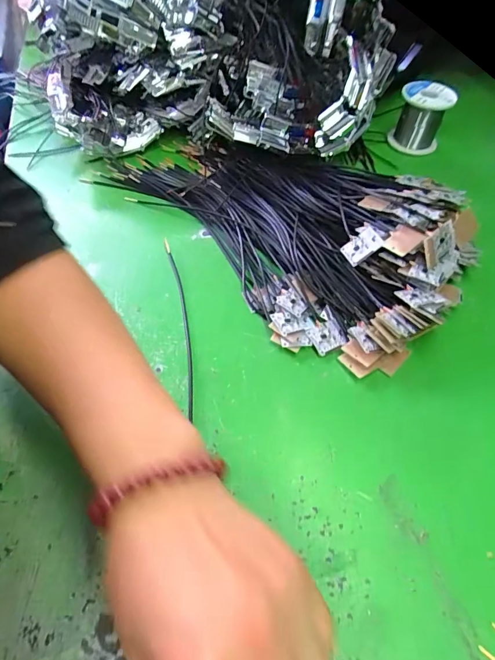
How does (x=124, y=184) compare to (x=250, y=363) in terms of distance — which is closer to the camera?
(x=250, y=363)

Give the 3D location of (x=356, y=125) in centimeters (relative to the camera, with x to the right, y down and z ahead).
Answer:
(11.9, -22.3, 43.6)

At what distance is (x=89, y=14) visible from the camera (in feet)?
1.458

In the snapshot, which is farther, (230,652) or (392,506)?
(392,506)

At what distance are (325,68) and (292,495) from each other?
1.442 ft

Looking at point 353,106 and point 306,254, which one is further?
point 353,106

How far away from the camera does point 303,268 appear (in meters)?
0.371

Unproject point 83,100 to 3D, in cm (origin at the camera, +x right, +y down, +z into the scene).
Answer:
(-21.4, -29.8, 51.9)

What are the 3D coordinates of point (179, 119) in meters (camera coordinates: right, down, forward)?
(-0.084, -0.261, 0.495)

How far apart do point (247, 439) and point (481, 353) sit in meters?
0.207

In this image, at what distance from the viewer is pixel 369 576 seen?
9.26 inches

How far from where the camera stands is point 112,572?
0.161 metres

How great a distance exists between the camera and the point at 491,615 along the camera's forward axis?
22.5 centimetres

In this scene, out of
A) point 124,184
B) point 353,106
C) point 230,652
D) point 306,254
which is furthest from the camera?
point 124,184

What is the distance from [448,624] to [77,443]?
0.731ft

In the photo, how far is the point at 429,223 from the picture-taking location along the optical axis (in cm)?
34.0

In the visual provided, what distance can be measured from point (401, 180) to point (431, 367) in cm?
20.1

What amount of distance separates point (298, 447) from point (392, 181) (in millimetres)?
280

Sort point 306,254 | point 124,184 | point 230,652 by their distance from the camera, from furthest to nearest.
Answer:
point 124,184
point 306,254
point 230,652

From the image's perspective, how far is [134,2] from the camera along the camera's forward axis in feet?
1.425

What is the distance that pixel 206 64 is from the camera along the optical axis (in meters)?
0.452

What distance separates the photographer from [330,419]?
29.6 cm

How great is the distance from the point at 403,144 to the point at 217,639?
540 millimetres
